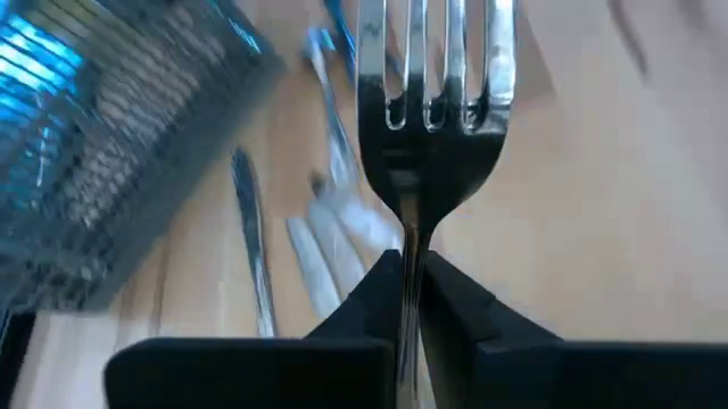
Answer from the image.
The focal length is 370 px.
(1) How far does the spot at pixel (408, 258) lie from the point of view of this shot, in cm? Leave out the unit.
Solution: 9.2
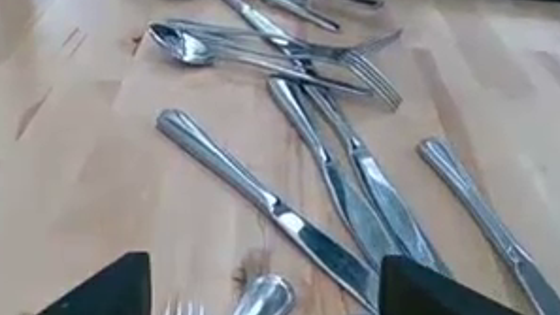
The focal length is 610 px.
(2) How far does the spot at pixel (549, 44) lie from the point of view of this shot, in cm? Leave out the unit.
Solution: 56.6
